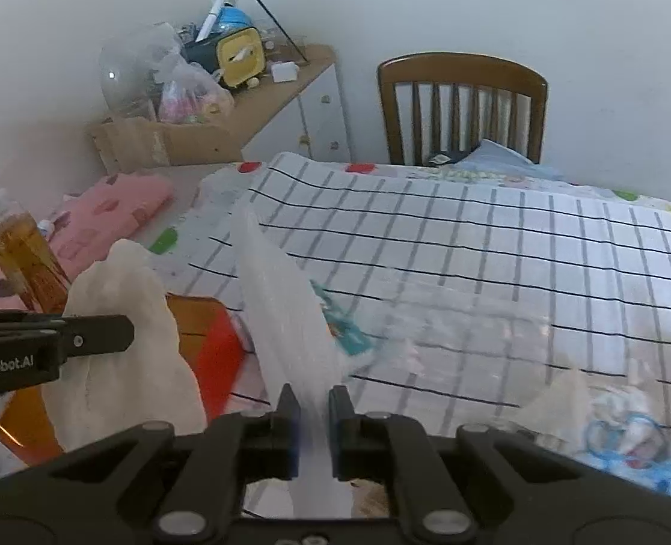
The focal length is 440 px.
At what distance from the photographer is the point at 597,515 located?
0.051m

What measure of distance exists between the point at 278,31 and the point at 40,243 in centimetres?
89.9

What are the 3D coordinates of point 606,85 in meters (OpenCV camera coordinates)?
(0.728, -0.506, 0.962)

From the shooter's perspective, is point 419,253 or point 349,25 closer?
point 419,253

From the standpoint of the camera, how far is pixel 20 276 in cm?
40.9

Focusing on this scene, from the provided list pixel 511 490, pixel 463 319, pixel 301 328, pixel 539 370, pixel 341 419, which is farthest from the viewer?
pixel 463 319

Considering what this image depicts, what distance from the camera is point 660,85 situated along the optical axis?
895 mm

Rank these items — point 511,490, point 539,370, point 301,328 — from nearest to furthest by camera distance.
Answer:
point 511,490 → point 301,328 → point 539,370

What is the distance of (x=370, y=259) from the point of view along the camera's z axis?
487mm

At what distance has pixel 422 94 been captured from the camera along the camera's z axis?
113.2 centimetres

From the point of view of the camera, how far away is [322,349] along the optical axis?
143mm

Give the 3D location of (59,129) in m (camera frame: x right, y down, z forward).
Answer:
(-0.538, -0.288, 0.729)

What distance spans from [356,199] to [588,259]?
0.298 m

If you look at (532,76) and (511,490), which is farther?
(532,76)

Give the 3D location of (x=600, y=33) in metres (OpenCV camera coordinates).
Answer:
(0.683, -0.617, 0.883)

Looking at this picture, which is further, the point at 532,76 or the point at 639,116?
the point at 639,116

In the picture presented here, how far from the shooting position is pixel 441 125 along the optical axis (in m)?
1.171

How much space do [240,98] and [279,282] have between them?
91.1cm

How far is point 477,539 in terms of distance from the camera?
52 mm

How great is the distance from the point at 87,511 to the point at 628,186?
4.700 ft

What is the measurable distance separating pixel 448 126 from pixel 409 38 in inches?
10.45

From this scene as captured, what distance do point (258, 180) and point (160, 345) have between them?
413mm

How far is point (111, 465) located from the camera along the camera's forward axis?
7.2 centimetres
